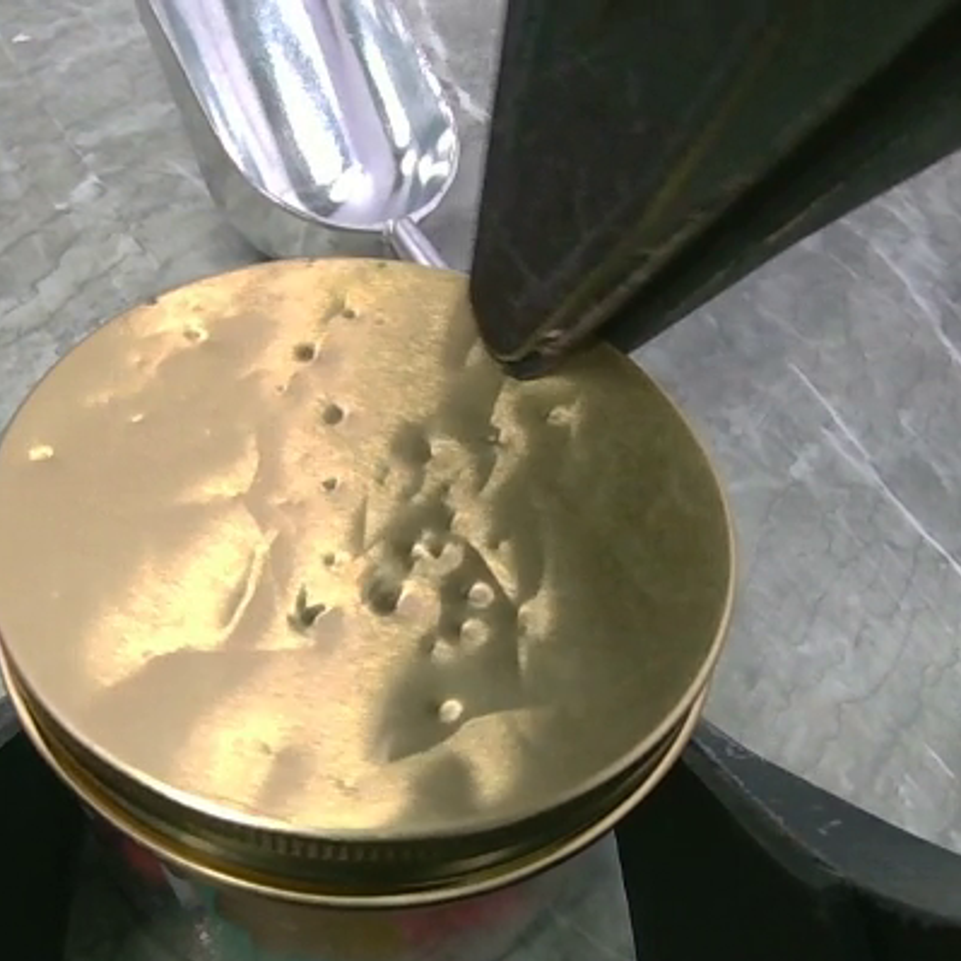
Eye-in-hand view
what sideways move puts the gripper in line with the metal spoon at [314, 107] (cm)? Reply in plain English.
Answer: Seen from the wrist camera, the metal spoon at [314, 107] is offset from the fingertips by 1.6 cm left.
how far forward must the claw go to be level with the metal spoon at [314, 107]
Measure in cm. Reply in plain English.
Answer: In the gripper's forward direction, the gap from the tips to the metal spoon at [314, 107] measures 15.0 cm.
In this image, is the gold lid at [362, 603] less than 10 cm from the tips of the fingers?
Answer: Yes.
